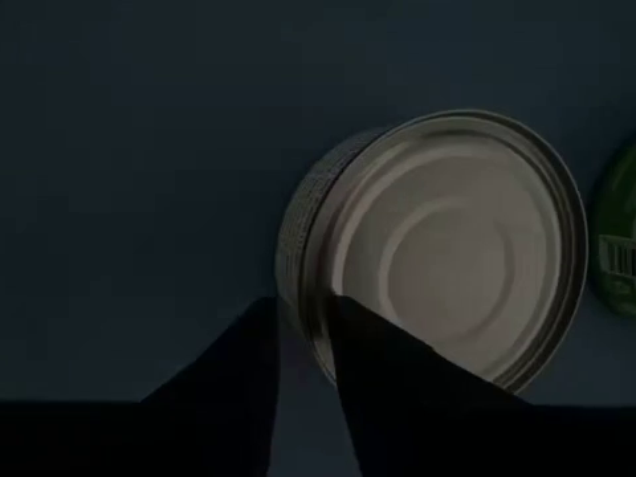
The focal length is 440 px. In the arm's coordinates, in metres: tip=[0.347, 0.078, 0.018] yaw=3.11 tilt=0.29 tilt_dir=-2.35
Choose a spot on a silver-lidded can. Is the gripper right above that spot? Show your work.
Silver-lidded can: pixel (435, 225)
Spot straight below the gripper: (304, 314)
Gap right in the image ≈ 0.033 m
Gap up in the image ≈ 0.022 m
Image right, in the arm's axes = (cos(yaw), sin(yaw)) = (cos(3.11), sin(3.11)) = (-1.000, 0.032)
Image up, in the arm's axes = (-sin(yaw), cos(yaw)) = (-0.032, -1.000)
Move = gap right · image right + gap up · image up = 0.033 · (-1.000, 0.032) + 0.022 · (-0.032, -1.000) = (-0.034, -0.021) m
Goal = tip + move = (0.347, 0.078) + (-0.034, -0.021) = (0.313, 0.057) m
Length of the move = √((-0.034)² + (-0.021)²) = 0.040 m
Lined up (within 0.02 m)? 0.040 ≥ 0.02, so no
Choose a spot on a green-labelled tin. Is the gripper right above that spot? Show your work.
Green-labelled tin: pixel (635, 220)
Spot straight below the gripper: (304, 314)
Gap right in the image ≈ 0.120 m
Gap up in the image ≈ 0.021 m
Image right, in the arm's axes = (cos(yaw), sin(yaw)) = (cos(3.11), sin(3.11)) = (-1.000, 0.032)
Image up, in the arm's axes = (-sin(yaw), cos(yaw)) = (-0.032, -1.000)
Move = gap right · image right + gap up · image up = 0.120 · (-1.000, 0.032) + 0.021 · (-0.032, -1.000) = (-0.121, -0.017) m
Goal = tip + move = (0.347, 0.078) + (-0.121, -0.017) = (0.226, 0.061) m
Length of the move = √((-0.121)² + (-0.017)²) = 0.122 m
Lined up (within 0.02 m)? 0.122 ≥ 0.02, so no
